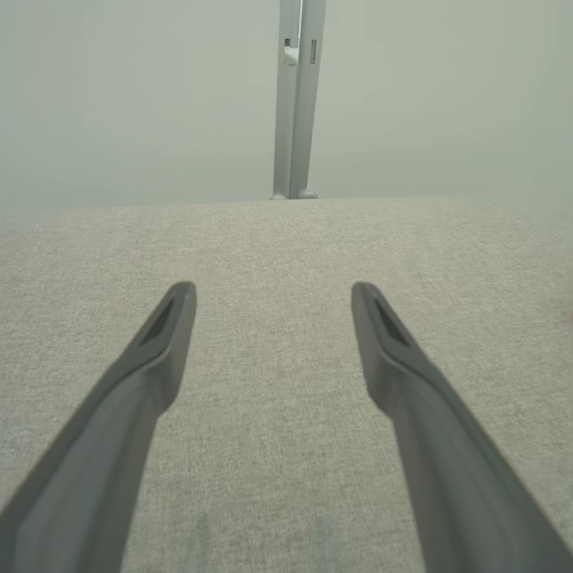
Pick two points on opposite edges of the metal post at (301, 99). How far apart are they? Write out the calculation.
Actual size ≈ 7.0 cm
Opposite edges: (277, 98), (316, 100)
Apparent size = √((316 − 277)² + (100 − 98)²) = 39 px
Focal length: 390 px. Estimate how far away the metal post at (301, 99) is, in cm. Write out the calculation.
Distance from the camera = focal length × actual size / apparent size = 390 × 7.0 / 39 = 70.0 cm
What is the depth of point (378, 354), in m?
0.082
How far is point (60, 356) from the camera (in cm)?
22.1
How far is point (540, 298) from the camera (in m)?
0.273
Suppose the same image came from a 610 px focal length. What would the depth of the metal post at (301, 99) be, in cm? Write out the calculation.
Distance from the camera = focal length × actual size / apparent size = 610 × 7.0 / 39 = 109.5 cm
